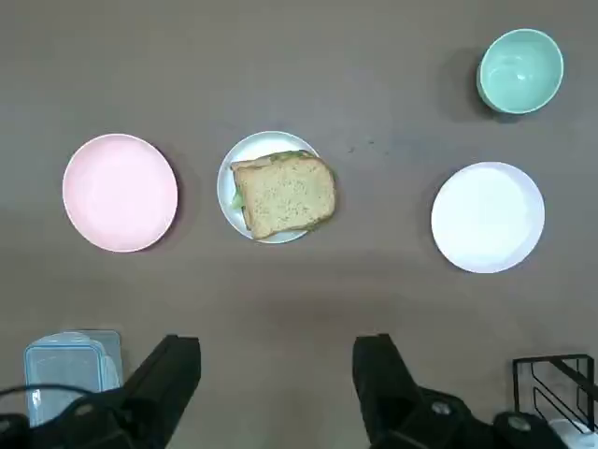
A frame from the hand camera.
Query: If the camera had to face the white plate located at (489, 208) squarely, which way would it rotate, right or left?
Result: right
Query: To set a cup down as far from the white plate located at (489, 208) as possible, which side of the image should it go on, left or right?
Result: left
